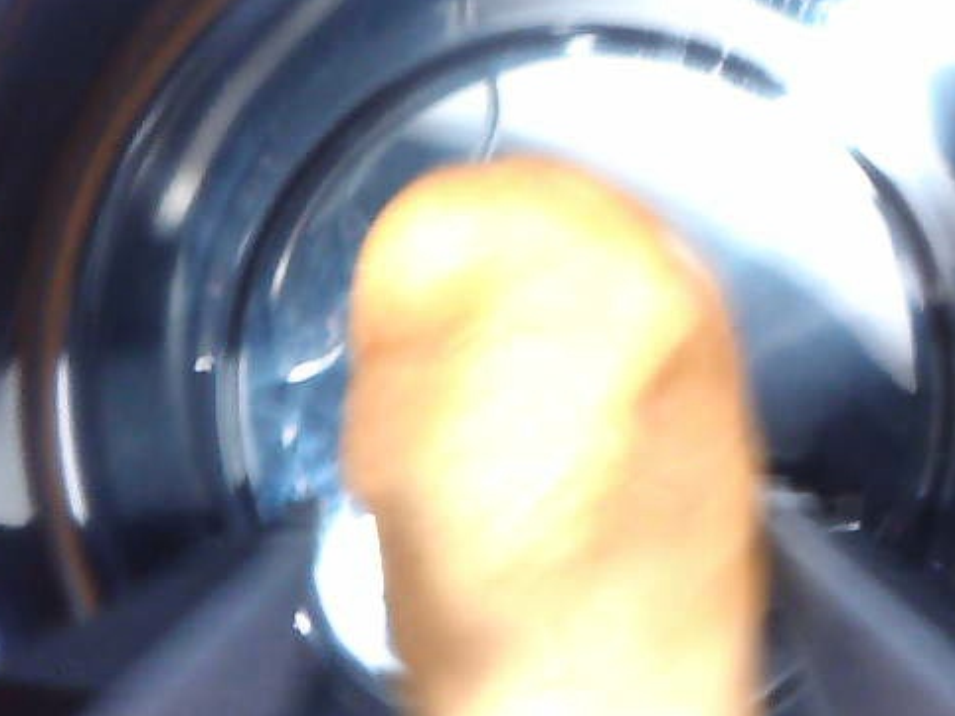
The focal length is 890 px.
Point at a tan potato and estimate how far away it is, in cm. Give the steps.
Position in the image: (550, 451)
Edges: (358, 496), (759, 481)
Apparent size = √((759 − 358)² + (496 − 481)²) = 401 px
Actual size ≈ 4.7 cm
Depth = focal length × actual size ÷ apparent size = 890 × 4.7 ÷ 401 = 10.4 cm
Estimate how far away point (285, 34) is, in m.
0.13
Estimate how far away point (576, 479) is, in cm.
9.6
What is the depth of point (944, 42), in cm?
12.2
